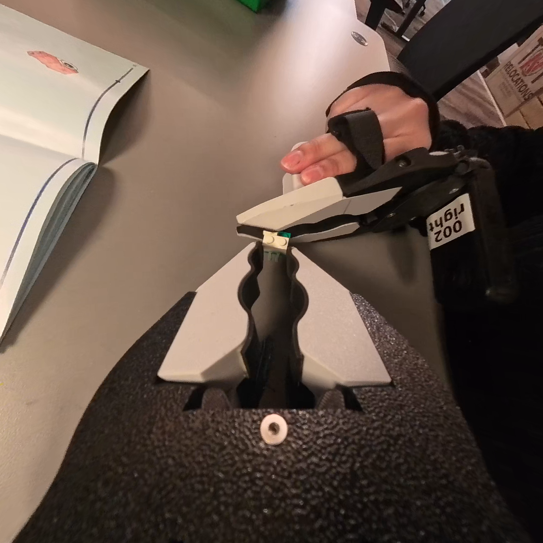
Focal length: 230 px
depth at the grey table at (182,164) (cm): 18.2
closer to camera (the green box at (252,4) vs pixel (224,227)): pixel (224,227)
deeper object, the white studded plate at (275,241) vs the black chair at (470,38): black chair
range to the open instruction booklet at (44,117) (cm): 14.3
